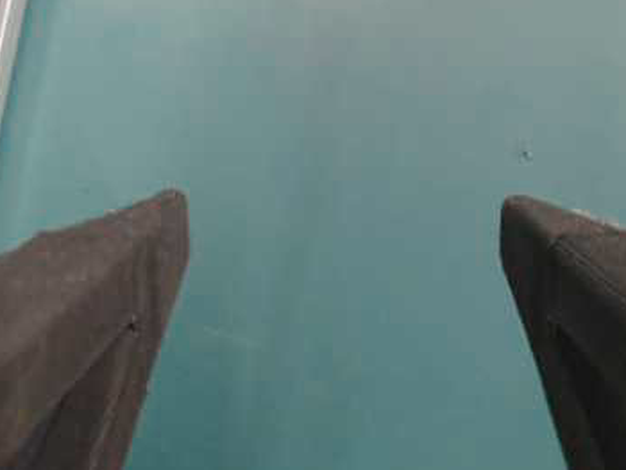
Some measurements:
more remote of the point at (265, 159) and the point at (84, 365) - the point at (265, 159)
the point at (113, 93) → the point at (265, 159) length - 39 mm
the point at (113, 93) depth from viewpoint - 260 mm
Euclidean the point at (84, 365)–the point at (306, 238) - 132 mm
